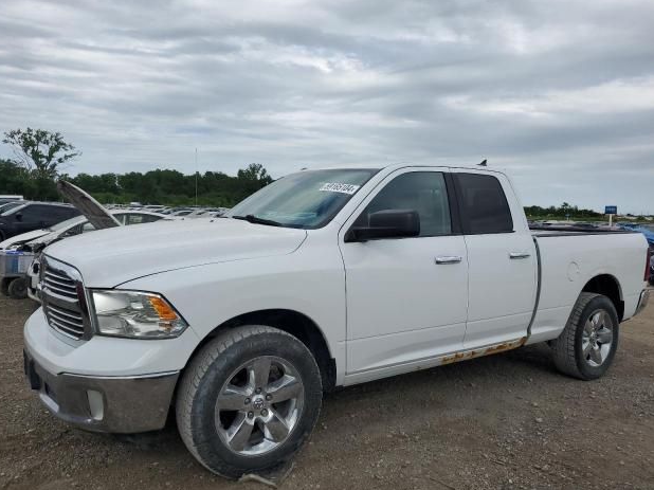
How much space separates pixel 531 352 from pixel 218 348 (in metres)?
4.31

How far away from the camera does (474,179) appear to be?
4.45 meters

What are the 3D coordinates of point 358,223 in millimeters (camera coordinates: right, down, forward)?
(205, -139, 3616)

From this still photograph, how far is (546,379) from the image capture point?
5.18 metres

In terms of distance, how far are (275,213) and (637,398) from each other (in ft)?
11.6

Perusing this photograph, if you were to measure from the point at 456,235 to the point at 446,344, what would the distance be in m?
0.81

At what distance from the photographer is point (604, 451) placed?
3.67m

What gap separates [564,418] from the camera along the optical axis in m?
4.23

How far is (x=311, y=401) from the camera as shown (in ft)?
10.7

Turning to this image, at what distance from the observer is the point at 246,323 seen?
10.6 feet

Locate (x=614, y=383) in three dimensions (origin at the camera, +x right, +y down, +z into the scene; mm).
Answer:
(2692, 1298, 5153)

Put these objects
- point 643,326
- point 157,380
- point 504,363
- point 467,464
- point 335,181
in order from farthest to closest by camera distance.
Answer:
point 643,326 → point 504,363 → point 335,181 → point 467,464 → point 157,380

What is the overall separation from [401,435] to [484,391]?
1.31 meters

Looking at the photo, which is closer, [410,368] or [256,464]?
[256,464]

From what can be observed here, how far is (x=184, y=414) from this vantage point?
9.54ft

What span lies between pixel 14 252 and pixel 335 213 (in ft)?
22.1

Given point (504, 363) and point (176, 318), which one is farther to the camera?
point (504, 363)

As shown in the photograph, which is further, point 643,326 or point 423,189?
point 643,326

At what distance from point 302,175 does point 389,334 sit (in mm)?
1625

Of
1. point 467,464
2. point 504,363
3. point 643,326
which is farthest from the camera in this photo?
point 643,326

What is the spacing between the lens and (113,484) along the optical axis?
304cm

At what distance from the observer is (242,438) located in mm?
3049

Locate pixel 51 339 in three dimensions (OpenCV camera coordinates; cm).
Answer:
(-156, 53, 313)
